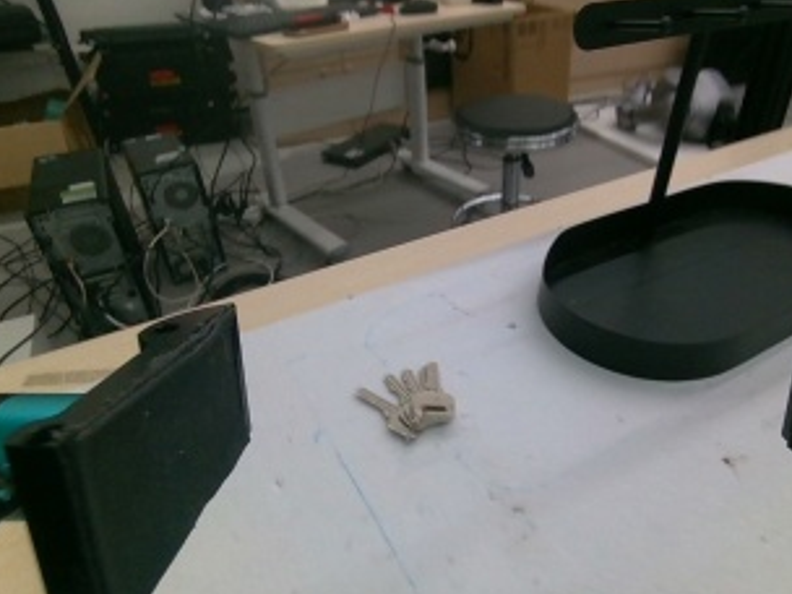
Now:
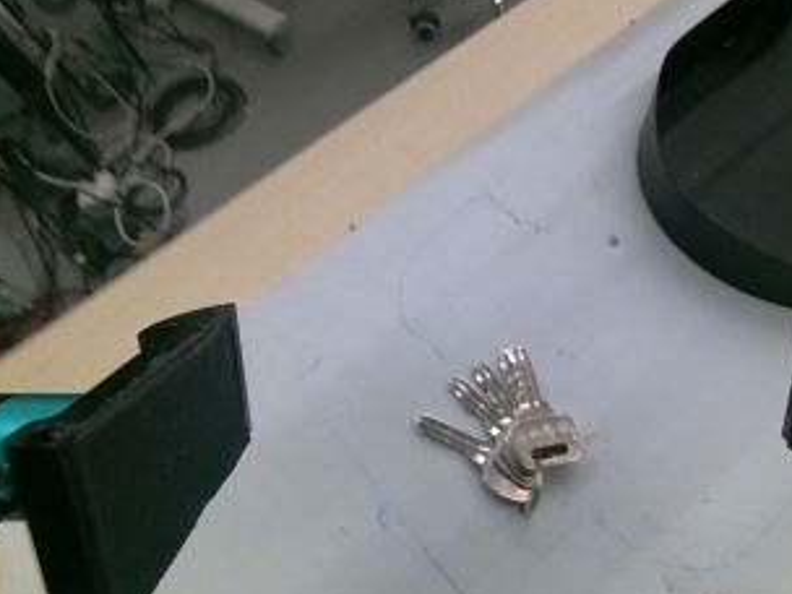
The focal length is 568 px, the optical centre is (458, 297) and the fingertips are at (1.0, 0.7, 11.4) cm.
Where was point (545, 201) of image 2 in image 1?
[476, 302]
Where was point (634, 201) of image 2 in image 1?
[532, 309]
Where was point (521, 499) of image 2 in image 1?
[408, 435]
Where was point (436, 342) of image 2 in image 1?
[383, 356]
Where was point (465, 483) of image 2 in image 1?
[376, 425]
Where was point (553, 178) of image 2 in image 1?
[485, 291]
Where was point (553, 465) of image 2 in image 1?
[434, 417]
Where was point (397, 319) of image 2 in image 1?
[362, 343]
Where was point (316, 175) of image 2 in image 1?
[336, 275]
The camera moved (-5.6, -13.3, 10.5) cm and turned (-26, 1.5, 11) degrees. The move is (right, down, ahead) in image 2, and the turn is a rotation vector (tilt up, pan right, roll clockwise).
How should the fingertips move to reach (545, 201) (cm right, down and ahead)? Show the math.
Match in image 1: (476, 302)
Lens distortion: small
With the camera's turn undone = (476, 302) rotated by (26, -1.5, -11) degrees = (436, 25)
Disparity in y = 25 - 201 = -176 px
Pixels from centre = 25 - 297 = -272 px
Depth = (focal length * move down - pixels from centre * move ahead) / disparity = (568 * (-13.3) - (-272) * 10.5) / (-176) = (-7554.4 - (-2856)) / (-176) = -4698.4 / (-176) = 26.7 cm
Right of the camera = (x - centre x) * depth / focal length = (545 - 458) * 26.7 / 568 = 4.1 cm
Down from the camera = (y - centre y) * depth / focal length = (201 - 297) * 26.7 / 568 = -4.5 cm
From the fingertips = (right, down, depth) - fingertips = (4.1, -4.5, 26.7) - (1.0, 0.7, 11.4) = (3.1, -5.2, 15.3) cm
Would the fingertips close on that exact spot? no
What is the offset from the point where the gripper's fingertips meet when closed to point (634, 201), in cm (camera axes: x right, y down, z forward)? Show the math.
Match in image 1: (532, 309)
Lens distortion: small
With the camera's turn undone = (532, 309) rotated by (26, -1.5, -11) degrees = (498, 22)
Disparity in y = 22 - 201 = -179 px
Pixels from centre = 22 - 297 = -275 px
Depth = (focal length * move down - pixels from centre * move ahead) / disparity = (568 * (-13.3) - (-275) * 10.5) / (-179) = (-7554.4 - (-2887.5)) / (-179) = -4666.9 / (-179) = 26.1 cm
Right of the camera = (x - centre x) * depth / focal length = (634 - 458) * 26.1 / 568 = 8.1 cm
Down from the camera = (y - centre y) * depth / focal length = (201 - 297) * 26.1 / 568 = -4.4 cm
From the fingertips = (right, down, depth) - fingertips = (8.1, -4.4, 26.1) - (1.0, 0.7, 11.4) = (7.1, -5.1, 14.7) cm
Would the fingertips close on that exact spot? no
